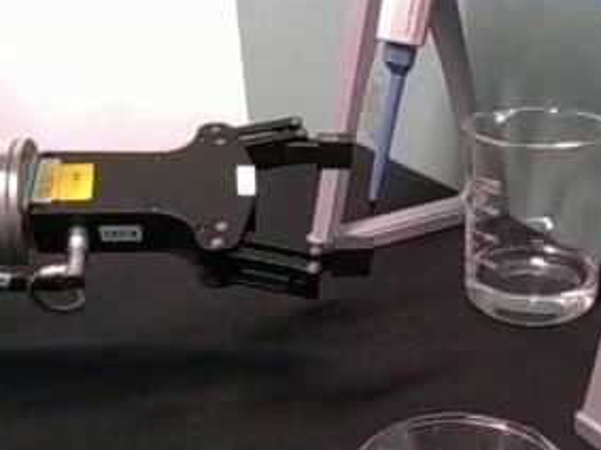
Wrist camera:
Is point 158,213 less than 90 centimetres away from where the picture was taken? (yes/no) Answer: yes
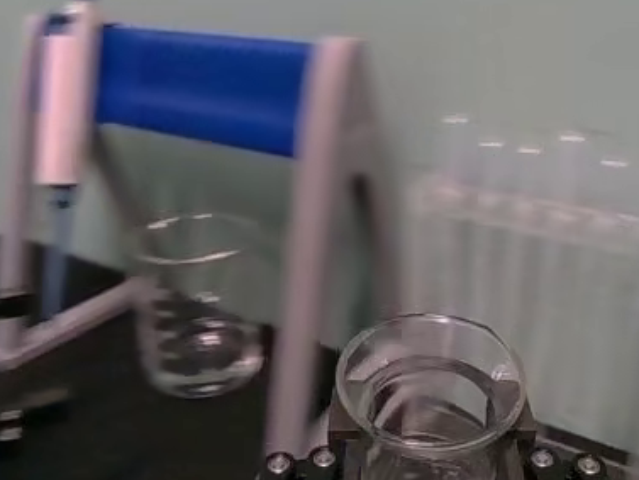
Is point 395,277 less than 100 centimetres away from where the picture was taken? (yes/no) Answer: yes
